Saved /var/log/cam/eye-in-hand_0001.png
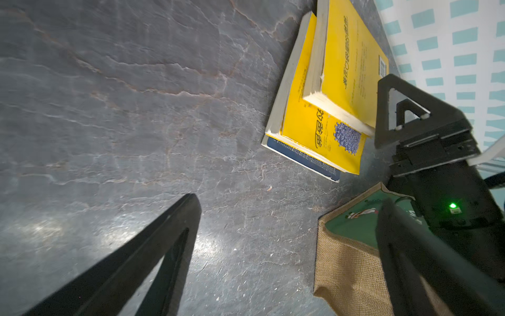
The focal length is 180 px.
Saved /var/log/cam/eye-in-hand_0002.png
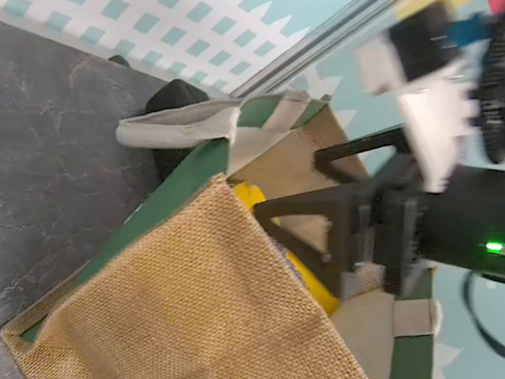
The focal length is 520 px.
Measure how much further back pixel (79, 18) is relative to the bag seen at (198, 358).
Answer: Approximately 28.0 centimeters
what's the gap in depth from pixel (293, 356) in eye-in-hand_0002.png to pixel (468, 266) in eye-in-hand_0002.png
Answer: Approximately 4.6 centimeters
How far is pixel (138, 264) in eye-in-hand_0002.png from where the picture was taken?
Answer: Approximately 30.6 centimeters
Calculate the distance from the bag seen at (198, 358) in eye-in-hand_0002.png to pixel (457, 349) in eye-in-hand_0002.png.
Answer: Approximately 58.7 centimeters
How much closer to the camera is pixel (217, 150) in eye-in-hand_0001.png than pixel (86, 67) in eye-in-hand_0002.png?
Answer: 42.6 centimeters
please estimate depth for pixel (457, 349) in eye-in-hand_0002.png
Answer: Approximately 80.3 centimeters
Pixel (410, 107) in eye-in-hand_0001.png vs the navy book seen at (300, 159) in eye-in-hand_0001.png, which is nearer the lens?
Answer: Pixel (410, 107) in eye-in-hand_0001.png
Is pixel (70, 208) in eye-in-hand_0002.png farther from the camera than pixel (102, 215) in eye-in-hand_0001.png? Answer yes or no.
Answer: Yes
